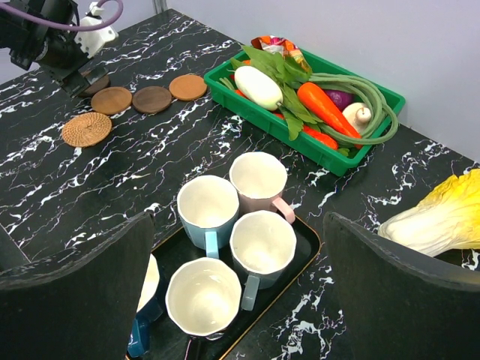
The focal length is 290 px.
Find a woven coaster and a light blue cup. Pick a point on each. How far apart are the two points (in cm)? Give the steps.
Woven coaster: pixel (87, 129), depth ≈ 61.0 cm
Light blue cup: pixel (207, 200), depth ≈ 41.9 cm
Difference across the image ≈ 30.7 cm
Depth difference = 61.0 - 41.9 = 19.1 cm
Total distance = √(difference across the image² + depth difference²) = √(30.7² + 19.1²) = 36.2 cm
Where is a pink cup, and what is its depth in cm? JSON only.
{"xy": [257, 174], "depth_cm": 44.5}
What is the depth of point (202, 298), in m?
0.344
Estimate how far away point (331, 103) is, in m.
0.575
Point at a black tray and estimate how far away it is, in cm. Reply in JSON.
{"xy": [174, 251], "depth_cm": 46.5}
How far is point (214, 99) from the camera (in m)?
0.673
